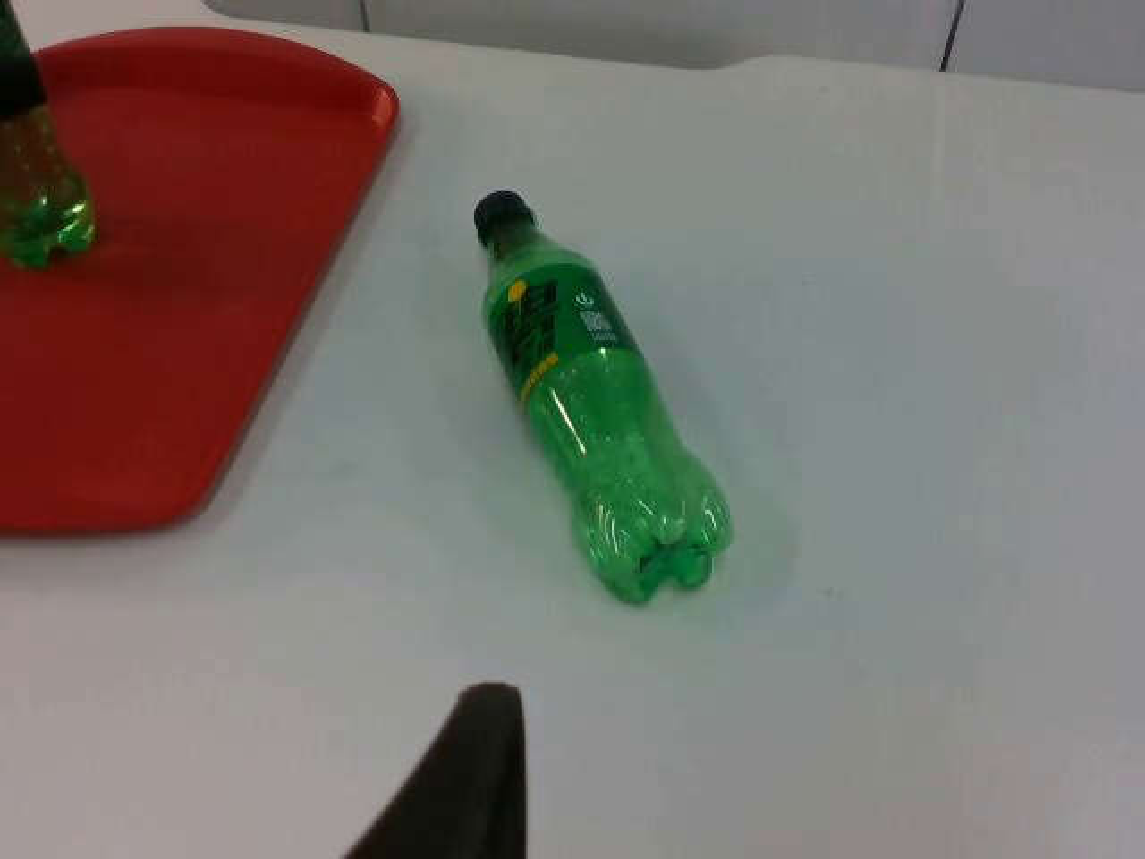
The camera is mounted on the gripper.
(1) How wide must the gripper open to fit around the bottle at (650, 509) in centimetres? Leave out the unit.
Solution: 5.6
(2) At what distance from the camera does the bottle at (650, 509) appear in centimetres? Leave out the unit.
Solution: 43.8
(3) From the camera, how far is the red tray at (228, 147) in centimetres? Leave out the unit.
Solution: 66.5
